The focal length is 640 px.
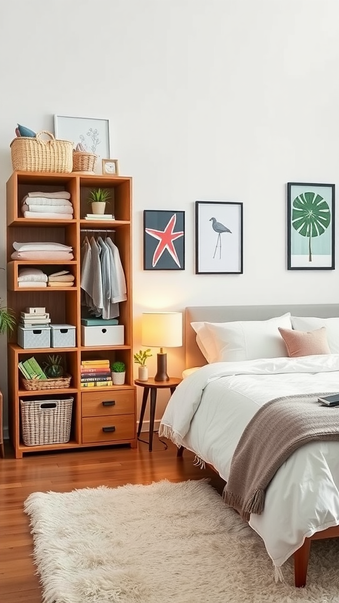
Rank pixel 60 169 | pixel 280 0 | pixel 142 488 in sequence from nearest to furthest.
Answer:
1. pixel 142 488
2. pixel 60 169
3. pixel 280 0

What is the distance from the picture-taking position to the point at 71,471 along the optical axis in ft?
12.7

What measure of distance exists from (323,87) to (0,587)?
447 centimetres

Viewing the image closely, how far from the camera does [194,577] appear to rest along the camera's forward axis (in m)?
2.51

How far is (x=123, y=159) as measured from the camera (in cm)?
478

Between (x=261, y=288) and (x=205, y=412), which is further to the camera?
(x=261, y=288)

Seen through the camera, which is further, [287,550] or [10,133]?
[10,133]

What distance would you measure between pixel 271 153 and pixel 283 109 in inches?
14.9

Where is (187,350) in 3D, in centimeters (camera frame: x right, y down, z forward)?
(14, 37, 481)

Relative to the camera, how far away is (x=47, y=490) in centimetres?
353

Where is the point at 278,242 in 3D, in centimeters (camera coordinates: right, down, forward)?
(89, -48, 521)

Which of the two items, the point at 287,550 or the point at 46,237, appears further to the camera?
the point at 46,237

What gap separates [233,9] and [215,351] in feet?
8.89

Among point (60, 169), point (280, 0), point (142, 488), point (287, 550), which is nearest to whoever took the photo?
point (287, 550)

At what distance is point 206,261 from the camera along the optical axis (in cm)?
498

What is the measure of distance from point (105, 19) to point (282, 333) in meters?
2.63

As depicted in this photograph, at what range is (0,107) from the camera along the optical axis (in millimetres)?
4492

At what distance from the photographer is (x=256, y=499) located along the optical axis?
2.58 m

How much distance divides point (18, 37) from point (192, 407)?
288 cm

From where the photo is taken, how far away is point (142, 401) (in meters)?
4.84

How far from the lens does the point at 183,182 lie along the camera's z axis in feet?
16.2

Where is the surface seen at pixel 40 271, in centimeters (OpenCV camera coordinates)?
(-87, -21, 434)

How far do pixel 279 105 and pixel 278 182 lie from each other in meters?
0.62
